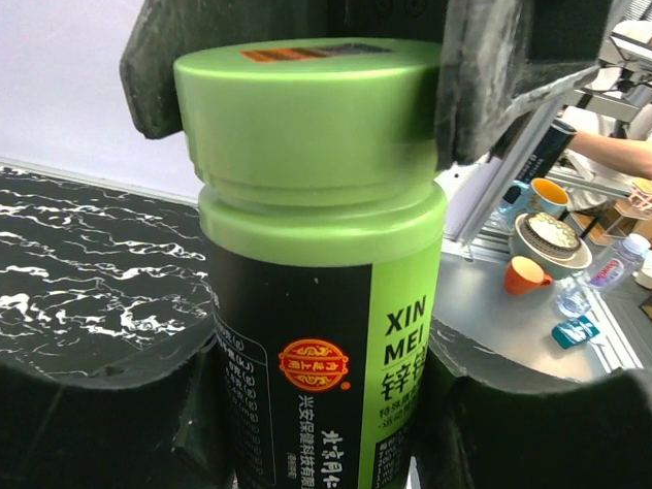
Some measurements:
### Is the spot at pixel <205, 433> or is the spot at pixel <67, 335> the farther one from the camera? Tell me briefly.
The spot at pixel <67, 335>, by depth.

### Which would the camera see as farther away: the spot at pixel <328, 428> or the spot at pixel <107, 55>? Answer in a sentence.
The spot at pixel <107, 55> is further.

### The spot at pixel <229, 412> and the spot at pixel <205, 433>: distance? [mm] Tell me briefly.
9 millimeters or so.

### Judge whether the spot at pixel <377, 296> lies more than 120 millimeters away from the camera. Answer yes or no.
no

